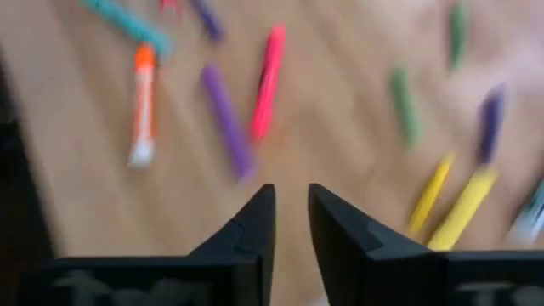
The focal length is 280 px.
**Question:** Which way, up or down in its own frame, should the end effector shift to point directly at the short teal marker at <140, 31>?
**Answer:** Up.

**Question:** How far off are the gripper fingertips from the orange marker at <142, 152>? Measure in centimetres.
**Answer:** 19.8 centimeters.

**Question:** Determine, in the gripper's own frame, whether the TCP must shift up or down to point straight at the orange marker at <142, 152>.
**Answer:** Down.

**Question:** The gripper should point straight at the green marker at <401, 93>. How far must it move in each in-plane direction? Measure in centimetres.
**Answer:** 13.3 centimeters to the right; 0.8 centimeters up.

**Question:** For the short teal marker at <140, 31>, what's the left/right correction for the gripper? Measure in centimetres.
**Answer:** 14.8 centimeters to the left.

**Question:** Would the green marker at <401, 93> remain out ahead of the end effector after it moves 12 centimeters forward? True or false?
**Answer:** True.

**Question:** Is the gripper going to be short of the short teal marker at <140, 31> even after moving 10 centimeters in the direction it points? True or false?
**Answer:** True.

